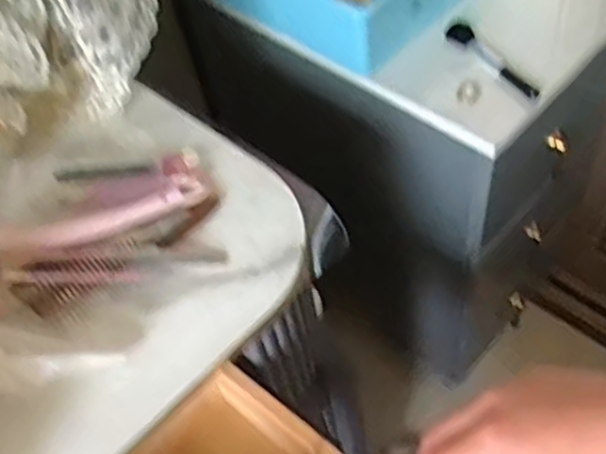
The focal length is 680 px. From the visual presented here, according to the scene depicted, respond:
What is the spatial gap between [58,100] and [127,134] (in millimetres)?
54

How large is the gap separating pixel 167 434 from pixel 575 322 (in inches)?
34.90

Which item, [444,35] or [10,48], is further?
[444,35]

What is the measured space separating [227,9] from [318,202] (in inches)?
13.36

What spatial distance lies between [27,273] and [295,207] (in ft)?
0.584

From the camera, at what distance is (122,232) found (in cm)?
47.8

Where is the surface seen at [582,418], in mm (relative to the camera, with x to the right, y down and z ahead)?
(130, 89, 295)

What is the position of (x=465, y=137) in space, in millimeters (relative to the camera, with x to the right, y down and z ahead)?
(145, -79, 601)

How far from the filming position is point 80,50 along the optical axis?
54.7cm

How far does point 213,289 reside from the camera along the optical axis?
46.2 cm

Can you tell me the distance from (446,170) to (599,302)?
0.646 m

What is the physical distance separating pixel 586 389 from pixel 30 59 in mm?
432

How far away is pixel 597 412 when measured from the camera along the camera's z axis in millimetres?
296

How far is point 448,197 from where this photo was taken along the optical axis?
689 mm

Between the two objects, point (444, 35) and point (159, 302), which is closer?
point (159, 302)

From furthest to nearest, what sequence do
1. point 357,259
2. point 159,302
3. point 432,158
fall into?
1. point 357,259
2. point 432,158
3. point 159,302

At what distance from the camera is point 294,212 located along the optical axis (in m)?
0.497

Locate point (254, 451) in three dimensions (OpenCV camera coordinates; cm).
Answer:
(-3.6, 16.9, 50.7)

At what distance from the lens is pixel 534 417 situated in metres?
0.304

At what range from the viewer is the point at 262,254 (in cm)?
47.3

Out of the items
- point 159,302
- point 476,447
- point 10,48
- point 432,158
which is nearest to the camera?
point 476,447

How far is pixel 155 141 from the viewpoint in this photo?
0.593 m
